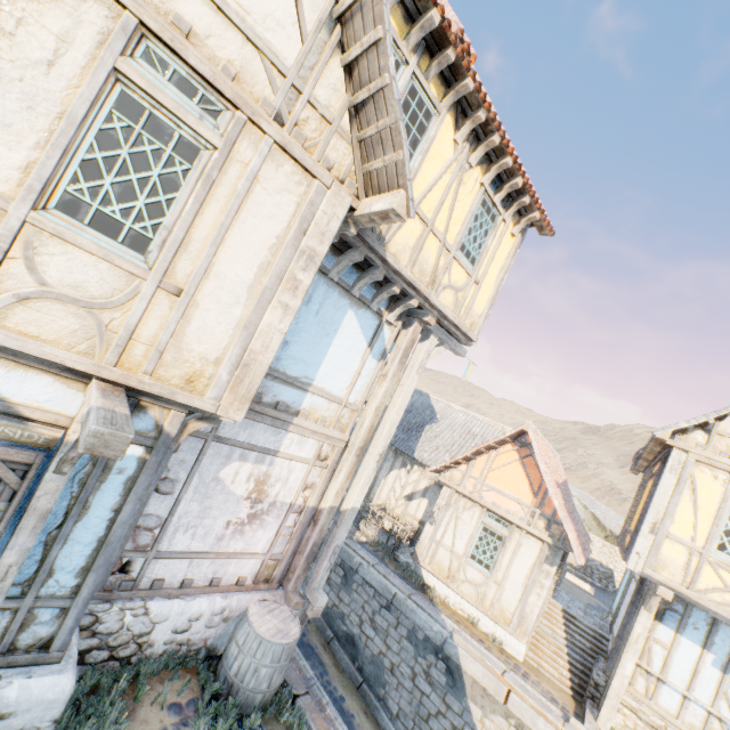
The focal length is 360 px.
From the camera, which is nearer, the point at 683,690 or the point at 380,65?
the point at 380,65

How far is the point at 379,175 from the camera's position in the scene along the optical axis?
14.7ft

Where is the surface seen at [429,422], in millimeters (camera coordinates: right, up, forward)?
(3175, -2838, 17984)

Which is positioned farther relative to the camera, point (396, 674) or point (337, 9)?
point (396, 674)

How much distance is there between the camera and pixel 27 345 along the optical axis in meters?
3.01

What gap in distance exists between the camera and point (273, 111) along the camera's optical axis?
3.91 metres

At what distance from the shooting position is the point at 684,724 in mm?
8695

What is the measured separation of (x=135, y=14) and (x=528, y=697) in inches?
530

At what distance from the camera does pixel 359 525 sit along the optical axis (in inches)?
578

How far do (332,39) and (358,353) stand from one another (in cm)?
431

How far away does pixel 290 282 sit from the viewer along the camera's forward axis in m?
4.25

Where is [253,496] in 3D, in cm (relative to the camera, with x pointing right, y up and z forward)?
(-183, -216, 600)

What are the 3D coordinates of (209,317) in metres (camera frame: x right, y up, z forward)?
(-1.63, 0.50, 3.82)

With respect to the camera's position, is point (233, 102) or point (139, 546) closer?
point (233, 102)

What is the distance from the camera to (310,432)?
636cm

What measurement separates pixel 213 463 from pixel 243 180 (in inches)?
153

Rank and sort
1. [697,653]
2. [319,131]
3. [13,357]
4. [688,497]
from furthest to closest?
[697,653], [688,497], [319,131], [13,357]

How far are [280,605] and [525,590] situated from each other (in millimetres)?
8329

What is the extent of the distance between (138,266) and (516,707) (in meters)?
11.9

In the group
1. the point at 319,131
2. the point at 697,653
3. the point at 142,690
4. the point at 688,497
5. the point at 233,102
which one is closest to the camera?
the point at 233,102

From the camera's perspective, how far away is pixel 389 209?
4.16 meters

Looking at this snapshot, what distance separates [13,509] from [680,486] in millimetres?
11786

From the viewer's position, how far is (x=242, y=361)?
4.12 meters
